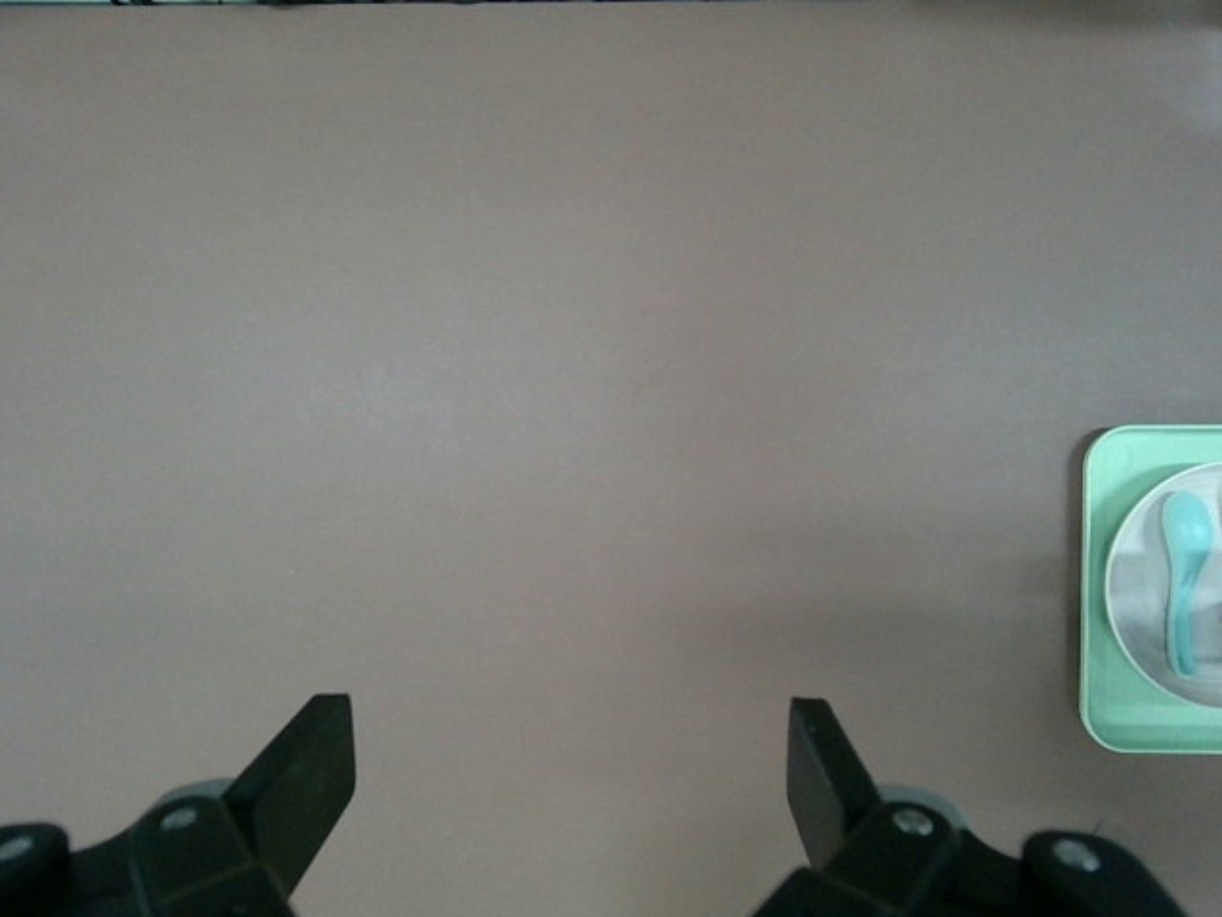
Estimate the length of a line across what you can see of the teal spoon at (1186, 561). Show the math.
Actual span ≈ 14.8 cm
Edge pixels: (1186, 491), (1186, 675)
Span in the image = 675 − 491 = 184 px
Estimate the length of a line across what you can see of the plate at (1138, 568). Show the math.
Actual span ≈ 16.7 cm
Edge pixels: (1162, 482), (1162, 688)
Span in the image = 688 − 482 = 206 px
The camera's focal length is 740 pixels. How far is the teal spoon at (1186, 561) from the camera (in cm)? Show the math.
Depth = focal length × actual span ÷ span in the image = 740 × 14.8 ÷ 184 = 59.5 cm
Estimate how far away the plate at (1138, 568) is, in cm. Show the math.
Depth = focal length × actual span ÷ span in the image = 740 × 16.7 ÷ 206 = 60.0 cm
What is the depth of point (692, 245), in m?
0.603
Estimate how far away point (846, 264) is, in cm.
60.1
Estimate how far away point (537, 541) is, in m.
0.610
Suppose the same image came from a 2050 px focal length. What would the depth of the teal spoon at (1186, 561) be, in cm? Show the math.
Depth = focal length × actual span ÷ span in the image = 2050 × 14.8 ÷ 184 = 164.9 cm
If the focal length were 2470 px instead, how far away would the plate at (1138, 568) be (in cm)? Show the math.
Depth = focal length × actual span ÷ span in the image = 2470 × 16.7 ÷ 206 = 200.2 cm
